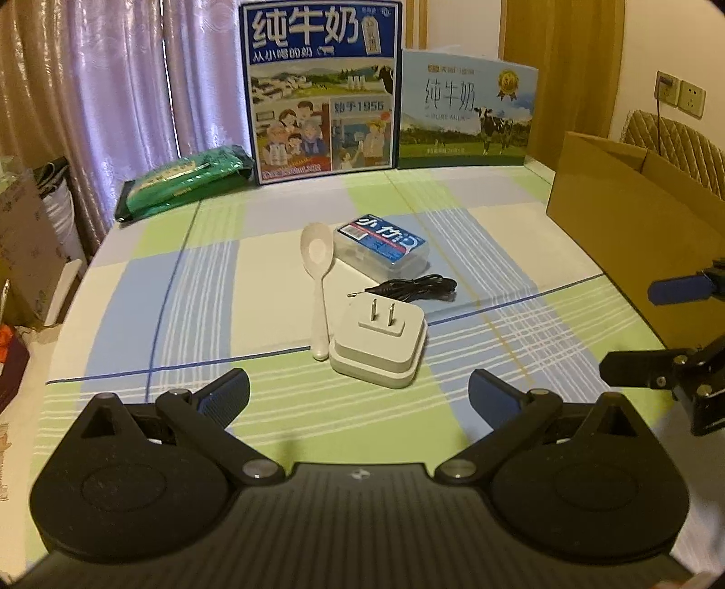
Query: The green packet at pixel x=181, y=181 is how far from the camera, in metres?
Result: 0.422 m
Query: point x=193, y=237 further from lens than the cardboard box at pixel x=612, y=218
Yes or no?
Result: yes
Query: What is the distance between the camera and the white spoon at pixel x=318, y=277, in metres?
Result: 0.320 m
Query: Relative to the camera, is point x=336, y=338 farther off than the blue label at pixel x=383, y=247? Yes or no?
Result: no
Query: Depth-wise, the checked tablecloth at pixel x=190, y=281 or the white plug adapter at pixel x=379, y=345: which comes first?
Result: the white plug adapter
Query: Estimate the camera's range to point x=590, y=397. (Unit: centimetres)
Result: 21.3 cm
